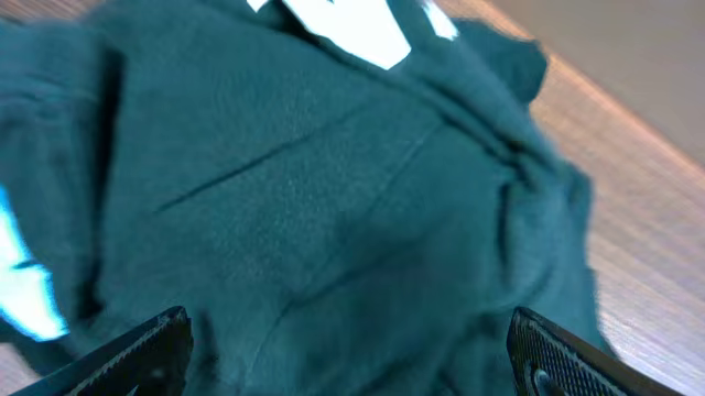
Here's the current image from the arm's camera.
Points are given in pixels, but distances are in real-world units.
Prompt: Estimate the distance that separates the spot at (x=337, y=191) and the spot at (x=231, y=167). A rough figure will do.
Response: 6 cm

Prompt: What depth would a depth sensor at the camera report for the spot at (x=337, y=191)? A rough figure will do.
Response: 20 cm

Prompt: 9 cm — is the spot at (x=231, y=167) closer than that to the camera? Answer yes or no.
Response: No

Prompt: Answer this for the image: the spot at (x=361, y=227) closer to the camera than the spot at (x=136, y=377)? Answer yes or no.
Response: No

